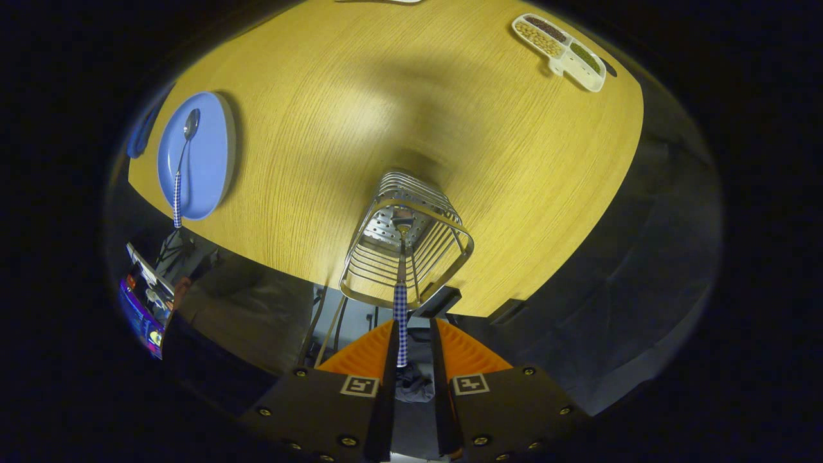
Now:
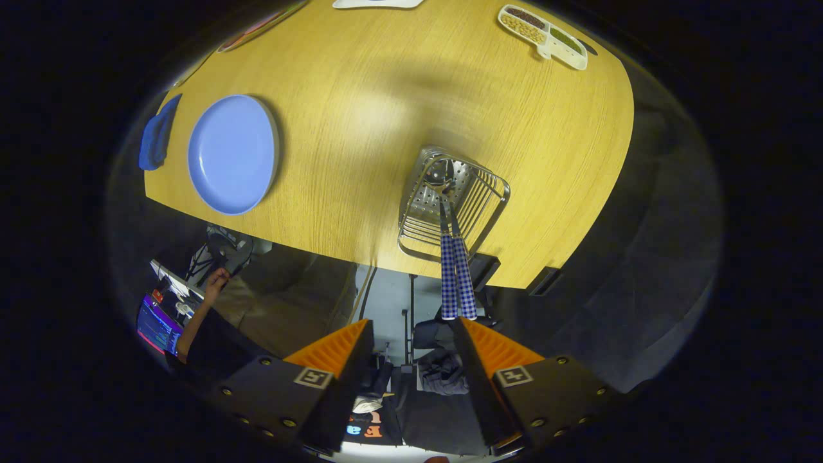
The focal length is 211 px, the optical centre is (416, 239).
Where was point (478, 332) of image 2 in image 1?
on the gripper
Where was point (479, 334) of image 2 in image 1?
on the gripper
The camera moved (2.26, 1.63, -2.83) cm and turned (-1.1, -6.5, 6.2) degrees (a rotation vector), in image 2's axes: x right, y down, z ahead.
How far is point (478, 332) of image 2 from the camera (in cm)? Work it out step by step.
In image 1: it moves with the camera, so can't triangulate
Depth by eye ≈ 11.7 cm
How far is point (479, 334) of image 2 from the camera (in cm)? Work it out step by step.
In image 1: it moves with the camera, so can't triangulate
Depth by eye ≈ 11.5 cm
